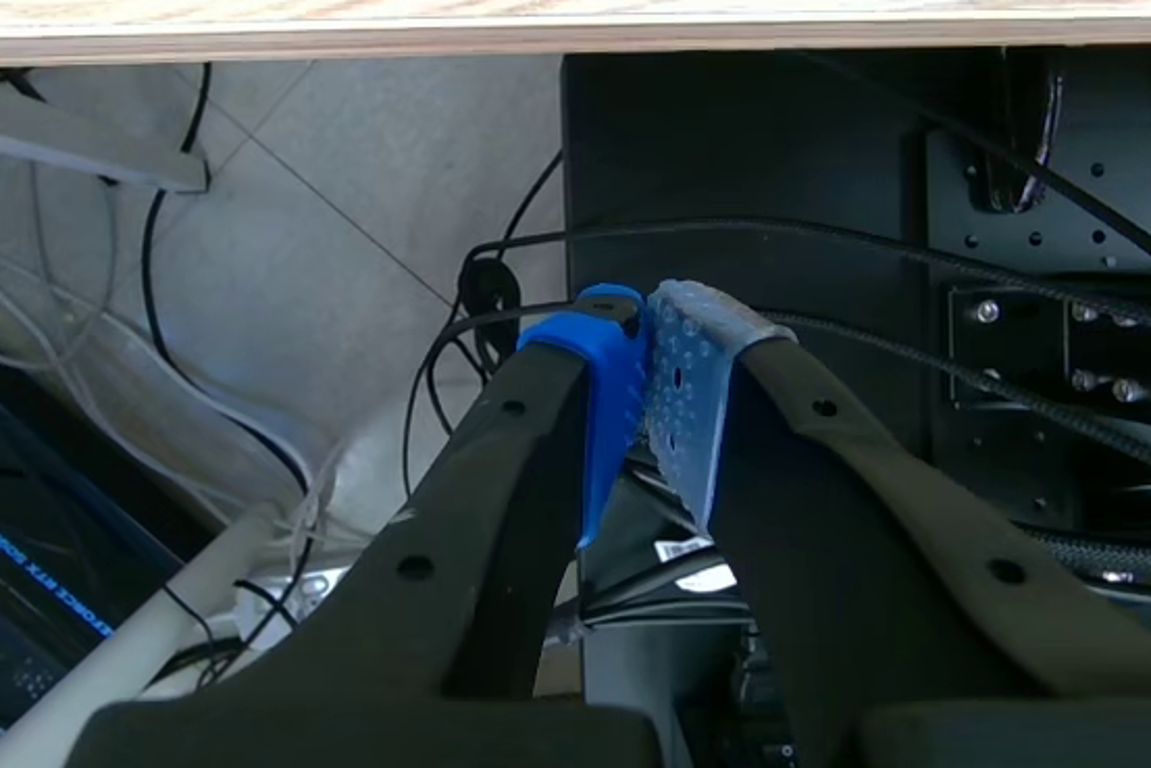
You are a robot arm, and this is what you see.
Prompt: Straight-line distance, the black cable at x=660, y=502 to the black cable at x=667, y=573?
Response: ~0.033 m

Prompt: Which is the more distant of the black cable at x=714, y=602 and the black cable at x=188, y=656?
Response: The black cable at x=188, y=656.

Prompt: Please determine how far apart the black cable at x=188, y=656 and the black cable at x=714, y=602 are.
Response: About 0.673 m.

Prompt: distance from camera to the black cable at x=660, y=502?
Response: Close to 0.334 m.

